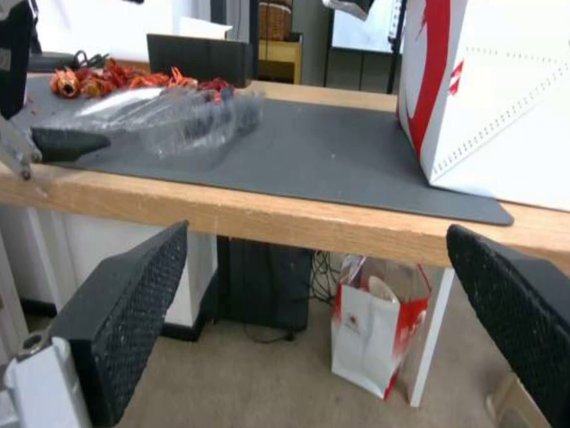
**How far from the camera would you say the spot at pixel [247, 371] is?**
The depth is 44.5 inches.

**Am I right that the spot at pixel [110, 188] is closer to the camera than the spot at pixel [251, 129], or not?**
yes

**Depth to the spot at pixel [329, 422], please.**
39.5 inches from the camera.

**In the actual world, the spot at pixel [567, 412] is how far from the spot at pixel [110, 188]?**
Straight line: 12.2 inches.

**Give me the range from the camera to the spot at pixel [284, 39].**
About 98.3 inches.

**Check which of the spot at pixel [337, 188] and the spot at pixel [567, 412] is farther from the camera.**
I'd go with the spot at pixel [337, 188].

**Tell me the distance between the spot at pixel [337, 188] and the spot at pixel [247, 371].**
About 37.4 inches.

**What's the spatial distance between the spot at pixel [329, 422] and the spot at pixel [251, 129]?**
Looks like 33.0 inches.

